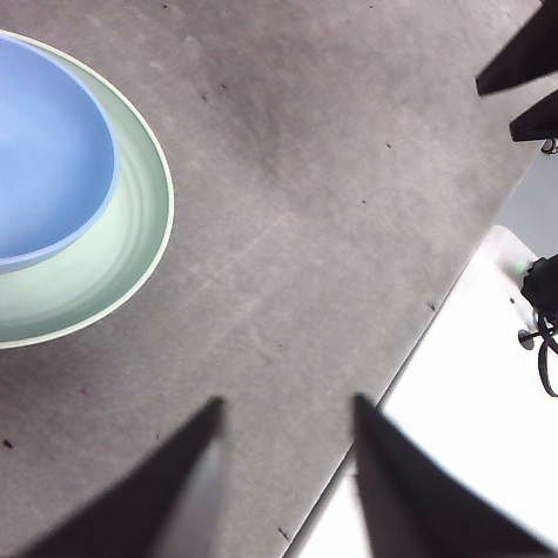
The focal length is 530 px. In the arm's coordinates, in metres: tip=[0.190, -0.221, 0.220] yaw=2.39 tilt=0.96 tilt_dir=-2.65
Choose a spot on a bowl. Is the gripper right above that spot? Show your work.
Bowl: at (6, 146)
Going straight down, the gripper lands at: (135, 514)
Gap right in the picture ~ -0.107 m
Gap up in the picture ~ 0.189 m
Picture right, in the arm's axes = (cos(yaw), sin(yaw)) = (cos(2.39), sin(2.39)) = (-0.731, 0.683)
Picture up, in the arm's axes = (-sin(yaw), cos(yaw)) = (-0.683, -0.731)
Move = gap right * picture right + gap up * picture up = -0.107 * (-0.731, 0.683) + 0.189 * (-0.683, -0.731) = (-0.051, -0.211) m
New position = tip + move = (0.190, -0.221) + (-0.051, -0.211) = (0.139, -0.432) m
Length of the move = sqrt((-0.051)**2 + (-0.211)**2) = 0.217 m
Lined up (within 0.02 m)? 0.217 >= 0.02, so no
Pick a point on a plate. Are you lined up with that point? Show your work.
Plate: at (83, 283)
Going straight down, the gripper lands at: (135, 514)
Gap right in the picture ~ -0.050 m
Gap up in the picture ~ 0.113 m
Picture right, in the arm's axes = (cos(yaw), sin(yaw)) = (cos(2.39), sin(2.39)) = (-0.731, 0.683)
Picture up, in the arm's axes = (-sin(yaw), cos(yaw)) = (-0.683, -0.731)
Move = gap right * picture right + gap up * picture up = -0.050 * (-0.731, 0.683) + 0.113 * (-0.683, -0.731) = (-0.041, -0.117) m
New position = tip + move = (0.190, -0.221) + (-0.041, -0.117) = (0.149, -0.338) m
Length of the move = sqrt((-0.041)**2 + (-0.117)**2) = 0.124 m
Lined up (within 0.02 m)? 0.124 >= 0.02, so no
